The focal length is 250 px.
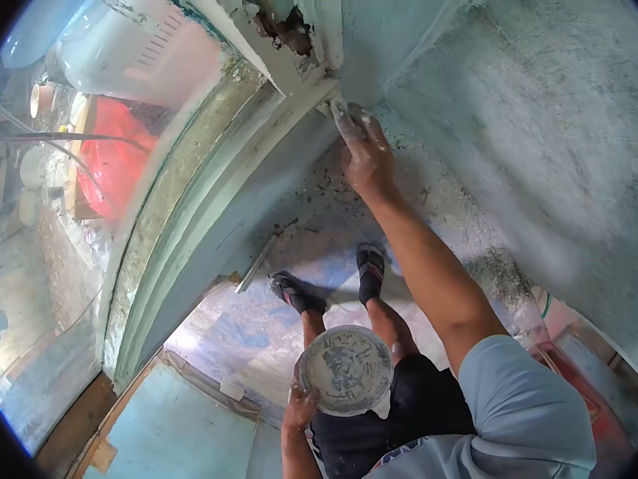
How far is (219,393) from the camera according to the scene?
4.001 feet

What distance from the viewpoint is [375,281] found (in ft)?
3.185

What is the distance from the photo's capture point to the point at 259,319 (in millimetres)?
1148

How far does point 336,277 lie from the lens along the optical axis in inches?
41.09

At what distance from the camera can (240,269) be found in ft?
3.538

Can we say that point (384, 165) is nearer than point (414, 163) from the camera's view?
Yes

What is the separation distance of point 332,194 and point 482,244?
711 mm

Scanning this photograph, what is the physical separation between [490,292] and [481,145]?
0.846m

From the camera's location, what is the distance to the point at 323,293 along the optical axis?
1060 mm

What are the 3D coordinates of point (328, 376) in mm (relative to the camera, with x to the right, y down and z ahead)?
(17, 307, 489)

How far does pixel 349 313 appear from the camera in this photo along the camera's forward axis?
108.8 cm

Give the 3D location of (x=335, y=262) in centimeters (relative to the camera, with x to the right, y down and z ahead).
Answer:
(6.9, 9.7, 103.2)

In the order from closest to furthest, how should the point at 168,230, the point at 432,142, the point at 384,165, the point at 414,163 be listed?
the point at 168,230, the point at 384,165, the point at 432,142, the point at 414,163

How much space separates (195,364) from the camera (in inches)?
49.90

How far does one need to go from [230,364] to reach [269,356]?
11.16 inches

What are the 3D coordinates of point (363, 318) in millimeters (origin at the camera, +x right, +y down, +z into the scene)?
(205, 372, 1092)

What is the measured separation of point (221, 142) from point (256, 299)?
977 mm

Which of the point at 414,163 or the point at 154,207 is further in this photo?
the point at 414,163

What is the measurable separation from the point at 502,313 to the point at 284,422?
1263 mm

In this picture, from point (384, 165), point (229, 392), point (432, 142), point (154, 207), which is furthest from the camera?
point (229, 392)

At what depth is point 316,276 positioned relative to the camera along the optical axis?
1054 mm

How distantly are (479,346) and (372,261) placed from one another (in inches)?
29.56

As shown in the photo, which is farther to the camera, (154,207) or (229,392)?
(229,392)
